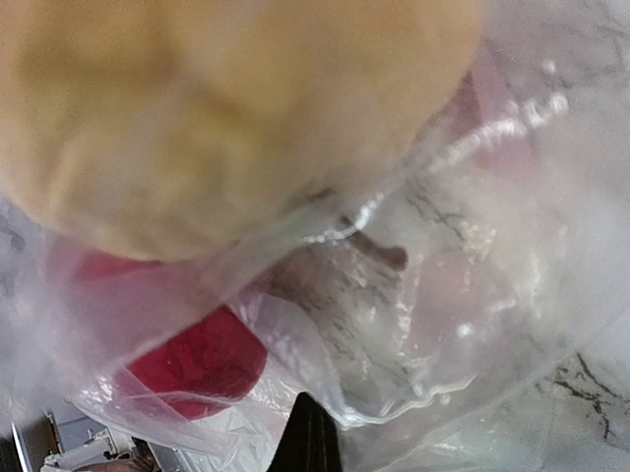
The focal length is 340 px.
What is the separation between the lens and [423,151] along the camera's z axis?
6.2 centimetres

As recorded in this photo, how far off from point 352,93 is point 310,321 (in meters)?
0.06

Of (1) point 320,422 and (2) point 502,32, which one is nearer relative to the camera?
(2) point 502,32

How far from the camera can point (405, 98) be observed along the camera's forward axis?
2.40 inches

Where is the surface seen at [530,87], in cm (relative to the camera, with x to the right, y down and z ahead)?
(3.6, -2.4, 4.4)

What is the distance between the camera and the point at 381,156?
2.70 inches

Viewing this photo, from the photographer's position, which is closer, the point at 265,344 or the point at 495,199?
the point at 495,199

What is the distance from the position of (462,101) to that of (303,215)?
0.160ft

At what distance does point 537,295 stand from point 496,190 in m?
0.02

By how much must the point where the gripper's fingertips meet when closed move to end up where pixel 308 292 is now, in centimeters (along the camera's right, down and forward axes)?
(-0.1, -3.5, 0.1)

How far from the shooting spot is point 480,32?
0.05m

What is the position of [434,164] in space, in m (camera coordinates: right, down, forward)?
(0.024, -0.013, 0.060)

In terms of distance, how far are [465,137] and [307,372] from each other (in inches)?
3.12

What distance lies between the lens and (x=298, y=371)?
0.332ft

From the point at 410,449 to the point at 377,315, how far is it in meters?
0.04

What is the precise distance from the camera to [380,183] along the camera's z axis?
2.77 inches

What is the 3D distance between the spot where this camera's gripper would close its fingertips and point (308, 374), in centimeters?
1.0

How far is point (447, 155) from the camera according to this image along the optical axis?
58mm

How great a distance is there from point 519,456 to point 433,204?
0.188 feet

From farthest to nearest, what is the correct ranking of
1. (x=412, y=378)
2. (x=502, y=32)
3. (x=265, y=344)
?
(x=265, y=344)
(x=412, y=378)
(x=502, y=32)

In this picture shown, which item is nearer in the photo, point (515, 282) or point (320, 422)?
point (515, 282)

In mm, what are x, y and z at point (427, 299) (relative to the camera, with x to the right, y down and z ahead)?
(25, 14, 66)

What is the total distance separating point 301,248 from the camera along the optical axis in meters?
0.09

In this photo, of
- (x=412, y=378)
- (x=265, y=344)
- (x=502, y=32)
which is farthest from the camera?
(x=265, y=344)

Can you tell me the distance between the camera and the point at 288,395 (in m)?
0.11
